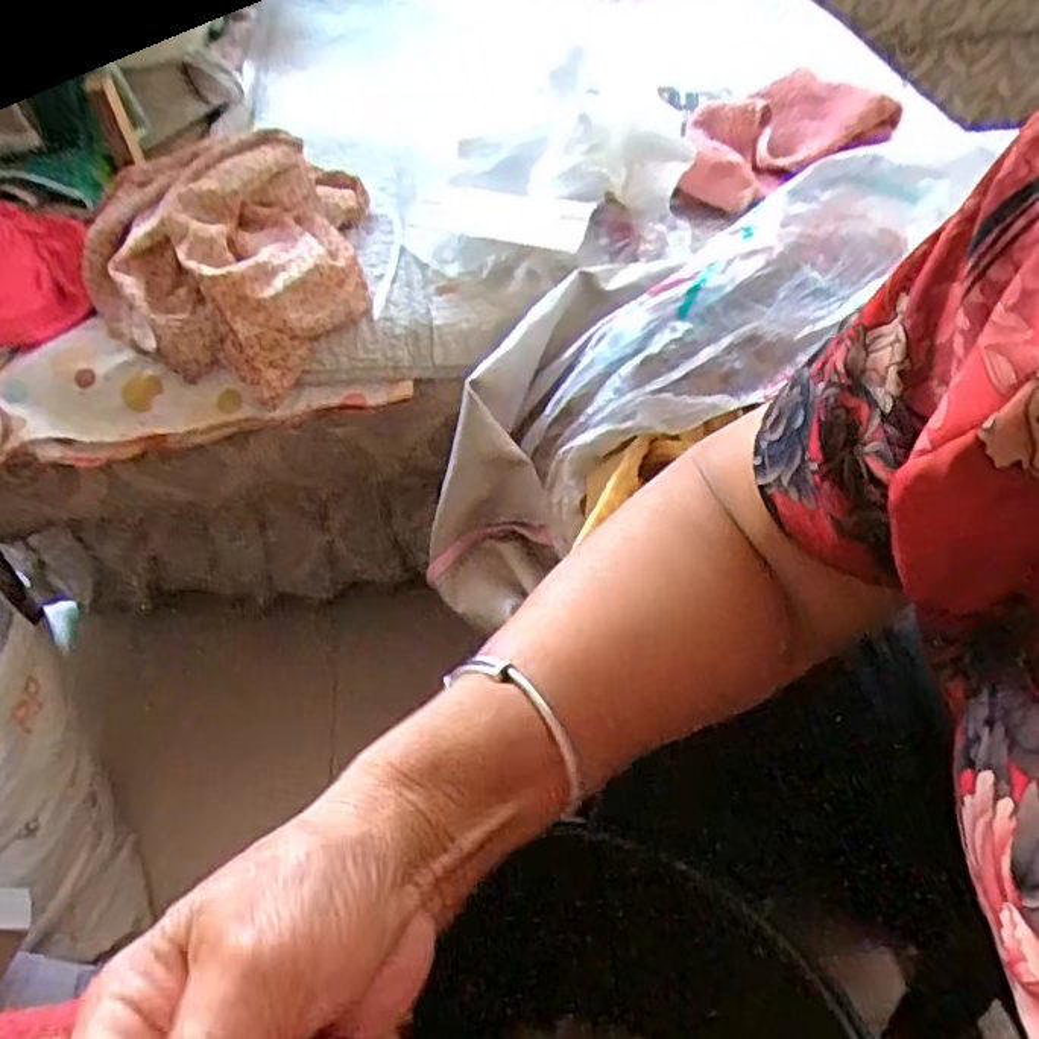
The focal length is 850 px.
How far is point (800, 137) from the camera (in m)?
0.735
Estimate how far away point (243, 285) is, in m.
0.637
